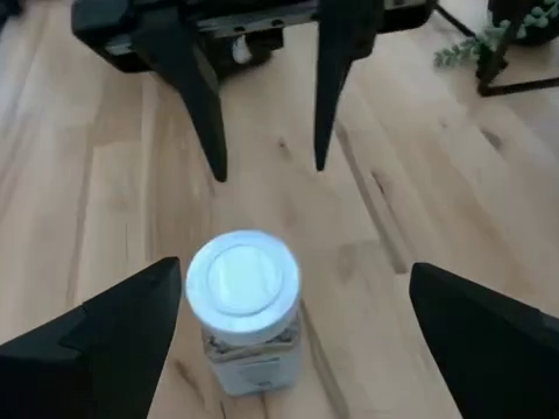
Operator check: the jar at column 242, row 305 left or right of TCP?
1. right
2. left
2.
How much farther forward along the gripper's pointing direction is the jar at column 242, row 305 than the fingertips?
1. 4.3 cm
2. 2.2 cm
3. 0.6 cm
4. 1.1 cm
2.
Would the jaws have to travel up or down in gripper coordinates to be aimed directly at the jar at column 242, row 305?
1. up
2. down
2.
